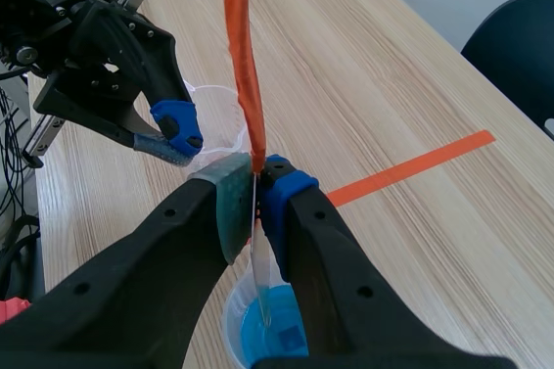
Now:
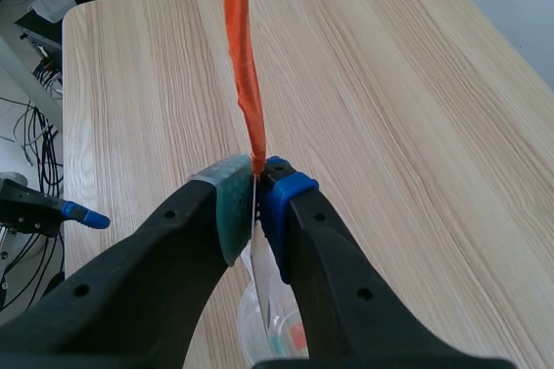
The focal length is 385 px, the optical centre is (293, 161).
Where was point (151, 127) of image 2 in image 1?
hidden
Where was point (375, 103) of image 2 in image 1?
[277, 24]
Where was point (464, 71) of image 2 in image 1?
[345, 0]
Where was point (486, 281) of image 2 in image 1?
[354, 123]
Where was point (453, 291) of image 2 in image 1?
[330, 130]
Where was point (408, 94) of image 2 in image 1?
[302, 16]
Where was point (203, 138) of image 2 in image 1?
hidden
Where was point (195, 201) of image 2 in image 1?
on the gripper
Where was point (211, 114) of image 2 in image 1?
hidden
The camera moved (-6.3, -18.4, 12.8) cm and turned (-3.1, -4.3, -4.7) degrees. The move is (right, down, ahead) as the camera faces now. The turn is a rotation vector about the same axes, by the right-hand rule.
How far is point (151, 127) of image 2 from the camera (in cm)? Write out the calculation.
Match in image 1: hidden, so can't triangulate
Depth: about 47.7 cm
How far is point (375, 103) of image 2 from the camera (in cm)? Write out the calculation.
Match in image 1: (277, 24)
Lens distortion: small
With the camera's turn undone = (277, 24) rotated by (3.1, 4.3, 4.7) degrees = (318, 0)
Parallax in y = 0 - 103 = -103 px
Pixels from centre = 0 - 161 = -161 px
Depth = (focal length * move down - pixels from centre * move ahead) / parallax = (385 * (-18.4) - (-161) * 12.8) / (-103) = (-7084 - (-2060.8)) / (-103) = -5023.2 / (-103) = 48.8 cm
